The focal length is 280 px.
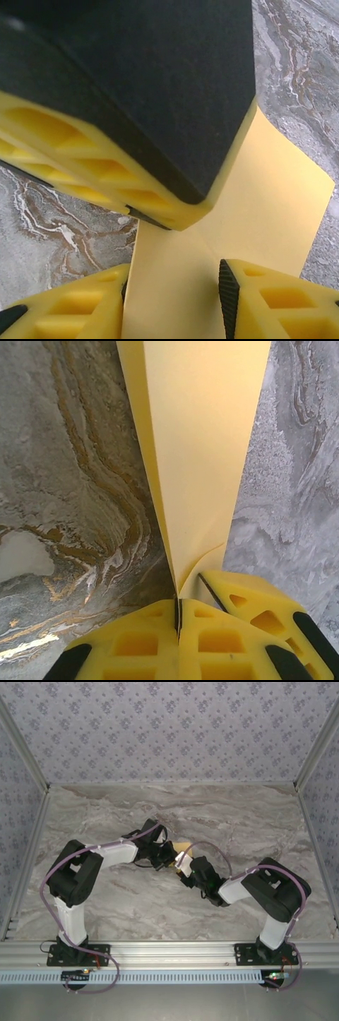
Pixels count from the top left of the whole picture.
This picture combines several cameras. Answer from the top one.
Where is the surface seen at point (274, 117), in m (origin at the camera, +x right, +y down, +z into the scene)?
(0.067, -0.033, 0.173)

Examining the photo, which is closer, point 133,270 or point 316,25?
point 133,270

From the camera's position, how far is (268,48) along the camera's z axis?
8.27 inches

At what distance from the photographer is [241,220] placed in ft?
0.394

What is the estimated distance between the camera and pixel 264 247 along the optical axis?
0.390 feet

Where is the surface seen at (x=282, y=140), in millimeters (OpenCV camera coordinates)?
(66, -17, 159)

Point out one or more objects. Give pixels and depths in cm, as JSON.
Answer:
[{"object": "paper", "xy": [261, 205], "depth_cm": 13.0}]

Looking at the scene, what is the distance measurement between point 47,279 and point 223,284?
0.061m

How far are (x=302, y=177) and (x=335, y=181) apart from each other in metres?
0.027

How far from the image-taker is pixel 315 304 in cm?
6.1

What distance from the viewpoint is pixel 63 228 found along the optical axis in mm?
107

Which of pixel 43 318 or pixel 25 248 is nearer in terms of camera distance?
pixel 43 318

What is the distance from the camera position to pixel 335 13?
0.279m

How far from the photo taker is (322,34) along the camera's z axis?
0.248 metres

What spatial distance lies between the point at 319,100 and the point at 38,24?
0.700ft

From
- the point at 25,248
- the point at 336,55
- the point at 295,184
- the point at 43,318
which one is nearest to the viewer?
the point at 43,318

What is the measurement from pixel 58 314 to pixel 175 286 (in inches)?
1.42

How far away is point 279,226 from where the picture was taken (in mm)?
128
